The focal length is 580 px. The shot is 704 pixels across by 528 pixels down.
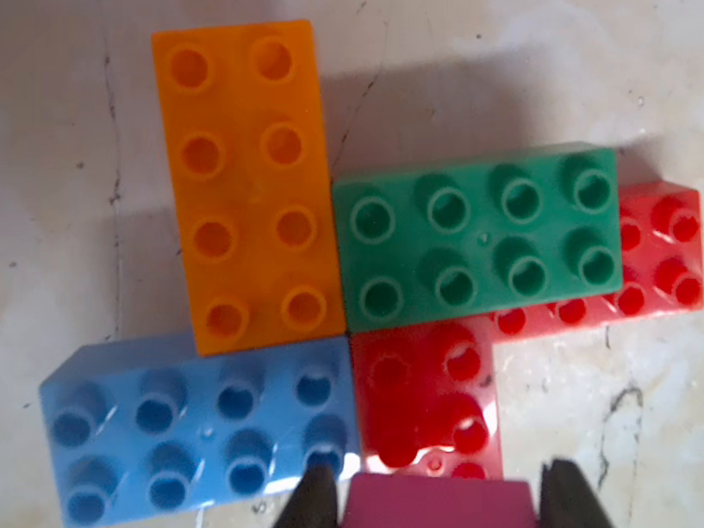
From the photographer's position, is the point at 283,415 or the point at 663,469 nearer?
the point at 283,415

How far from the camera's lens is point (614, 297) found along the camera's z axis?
0.143 meters

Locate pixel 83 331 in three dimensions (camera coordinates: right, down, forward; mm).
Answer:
(-70, 15, 170)

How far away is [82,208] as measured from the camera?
16.2 centimetres

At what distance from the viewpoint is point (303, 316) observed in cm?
12.7

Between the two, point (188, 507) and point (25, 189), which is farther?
point (25, 189)

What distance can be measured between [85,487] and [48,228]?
6.4cm

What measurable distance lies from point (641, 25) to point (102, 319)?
16.7cm

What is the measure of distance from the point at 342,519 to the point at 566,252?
0.067 meters

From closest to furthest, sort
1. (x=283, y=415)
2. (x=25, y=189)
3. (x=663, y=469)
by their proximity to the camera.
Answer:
(x=283, y=415)
(x=25, y=189)
(x=663, y=469)

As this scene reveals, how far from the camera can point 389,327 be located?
12.9cm

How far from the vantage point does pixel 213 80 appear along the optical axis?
115mm

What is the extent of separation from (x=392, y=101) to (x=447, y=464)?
0.086 m

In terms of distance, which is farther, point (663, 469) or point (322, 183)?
point (663, 469)

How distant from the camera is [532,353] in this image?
0.173 metres

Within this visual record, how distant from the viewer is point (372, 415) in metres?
0.135

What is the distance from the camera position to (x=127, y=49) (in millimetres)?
152

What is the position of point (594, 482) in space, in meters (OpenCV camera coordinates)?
(0.076, 0.063, 0.184)

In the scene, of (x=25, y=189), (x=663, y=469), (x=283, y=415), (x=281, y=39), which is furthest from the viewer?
(x=663, y=469)

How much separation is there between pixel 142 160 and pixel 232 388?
0.209 feet

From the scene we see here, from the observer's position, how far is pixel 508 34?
0.149m

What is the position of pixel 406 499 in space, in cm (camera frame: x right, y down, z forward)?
(0.9, 3.4, 9.7)

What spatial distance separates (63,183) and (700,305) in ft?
0.557
